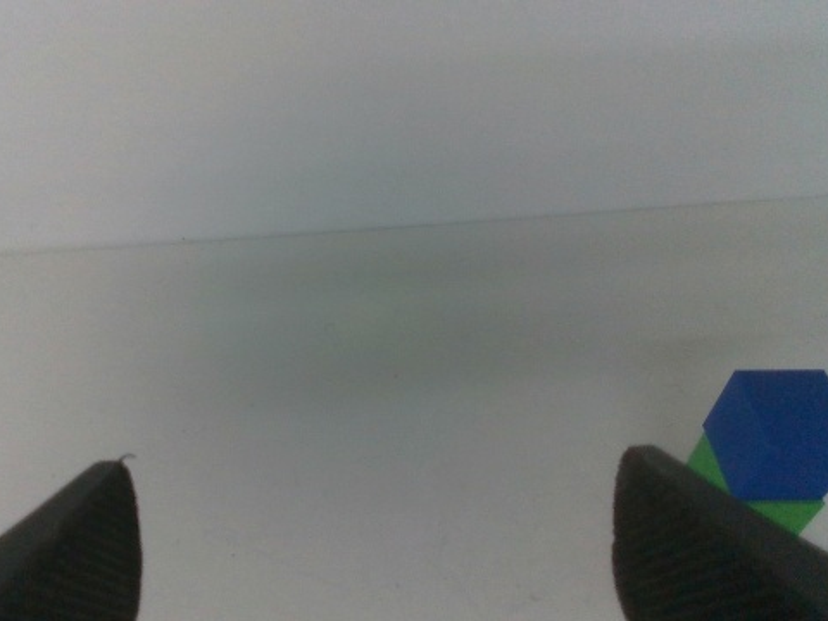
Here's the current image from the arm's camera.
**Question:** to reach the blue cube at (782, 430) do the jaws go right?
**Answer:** Yes.

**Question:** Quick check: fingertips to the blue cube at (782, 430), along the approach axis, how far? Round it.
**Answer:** It's 10 in.

